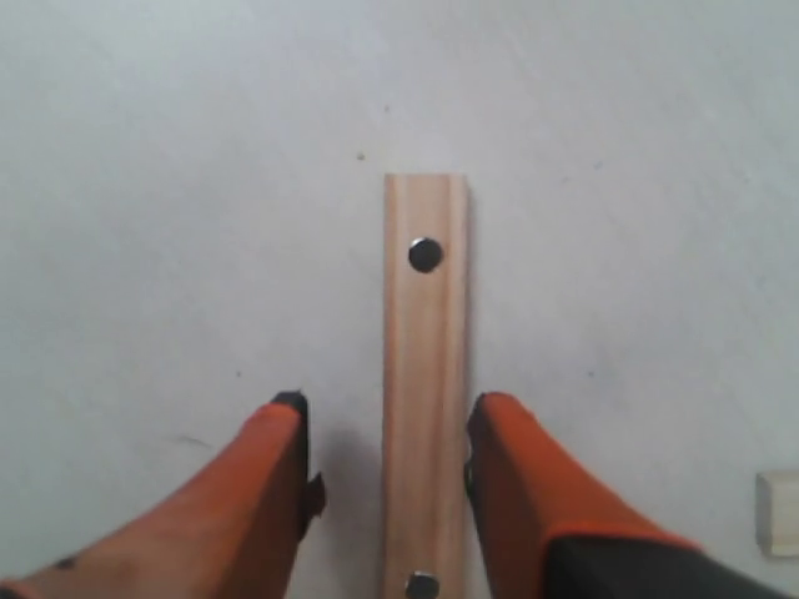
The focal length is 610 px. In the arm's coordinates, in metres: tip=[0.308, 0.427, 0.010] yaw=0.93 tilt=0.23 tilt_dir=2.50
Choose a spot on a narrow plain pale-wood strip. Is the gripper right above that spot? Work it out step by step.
Narrow plain pale-wood strip: at (426, 205)
Spot straight below the gripper: (394, 428)
Error right in the image ~ 0.005 m
Error up in the image ~ 0.045 m
Image right, in the arm's axes = (cos(yaw), sin(yaw)) = (cos(0.93), sin(0.93)) = (0.598, 0.802)
Image up, in the arm's axes = (-sin(yaw), cos(yaw)) = (-0.802, 0.598)
Move = error right * image right + error up * image up = 0.005 * (0.598, 0.802) + 0.045 * (-0.802, 0.598) = (-0.033, 0.031) m
Target = tip + move = (0.308, 0.427) + (-0.033, 0.031) = (0.275, 0.458) m
Length of the move = sqrt((-0.033)**2 + 0.031**2) = 0.045 m
Lined up (within 0.02 m)? 0.045 >= 0.02, so no
